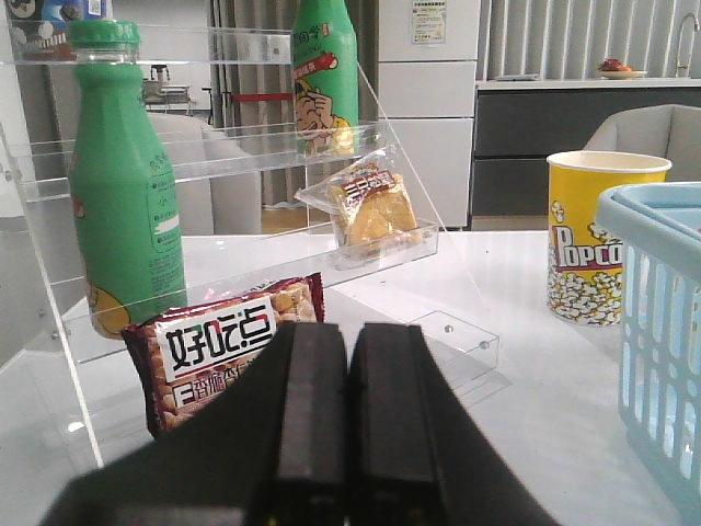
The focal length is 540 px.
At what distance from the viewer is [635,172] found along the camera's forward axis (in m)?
0.52

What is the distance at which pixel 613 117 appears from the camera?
1650mm

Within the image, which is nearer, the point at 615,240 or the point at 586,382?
the point at 586,382

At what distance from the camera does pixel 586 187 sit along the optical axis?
54.4 cm

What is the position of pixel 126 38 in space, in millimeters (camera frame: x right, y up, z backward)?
(-135, 120, -325)

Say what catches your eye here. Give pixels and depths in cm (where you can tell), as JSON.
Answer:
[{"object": "red snack pack", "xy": [225, 346], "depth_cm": 35.2}, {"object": "bread", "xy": [371, 207], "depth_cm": 49.5}, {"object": "yellow popcorn cup", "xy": [597, 236]}]

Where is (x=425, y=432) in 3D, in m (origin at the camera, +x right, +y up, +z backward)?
(0.011, -0.028, -0.079)

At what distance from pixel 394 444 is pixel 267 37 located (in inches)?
21.14

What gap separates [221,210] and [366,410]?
152.1 cm

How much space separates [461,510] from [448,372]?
45.8cm

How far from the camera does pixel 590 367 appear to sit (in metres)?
0.51

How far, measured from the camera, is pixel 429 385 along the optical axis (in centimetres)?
9.2

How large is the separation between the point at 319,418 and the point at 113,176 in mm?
298

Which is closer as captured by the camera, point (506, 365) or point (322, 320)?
point (322, 320)

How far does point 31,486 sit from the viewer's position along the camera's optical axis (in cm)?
37.5

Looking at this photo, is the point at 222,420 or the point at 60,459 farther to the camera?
the point at 60,459

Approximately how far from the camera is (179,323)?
338mm

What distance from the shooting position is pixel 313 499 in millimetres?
72
